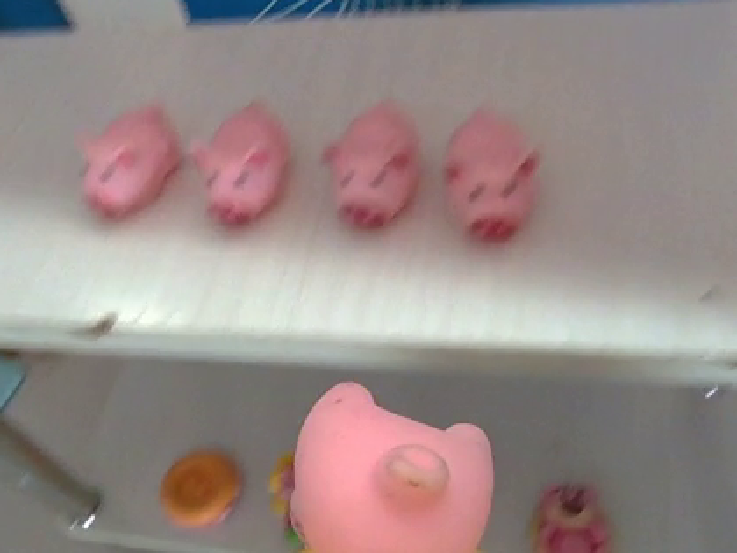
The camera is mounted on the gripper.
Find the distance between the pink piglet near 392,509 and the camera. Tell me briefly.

Looks like 69 millimetres.

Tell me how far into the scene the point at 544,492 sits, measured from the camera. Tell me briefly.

Estimated at 444 millimetres.

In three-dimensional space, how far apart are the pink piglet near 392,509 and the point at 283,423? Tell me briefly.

Approximately 481 millimetres.

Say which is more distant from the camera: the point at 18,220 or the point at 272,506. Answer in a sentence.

The point at 272,506 is the more distant one.

